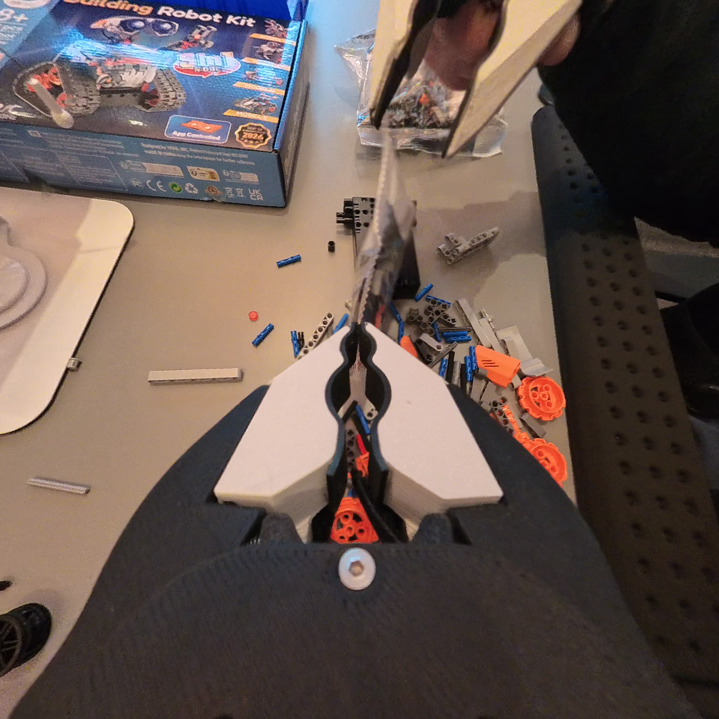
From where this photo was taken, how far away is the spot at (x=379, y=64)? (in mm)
It's 121 mm away.
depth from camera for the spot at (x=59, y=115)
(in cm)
The depth is 20.4 cm.
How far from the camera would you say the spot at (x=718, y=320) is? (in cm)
About 26.7 cm.
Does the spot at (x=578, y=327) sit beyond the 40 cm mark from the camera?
no
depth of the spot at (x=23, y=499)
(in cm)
That's 20.8 cm.
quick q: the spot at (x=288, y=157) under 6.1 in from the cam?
no
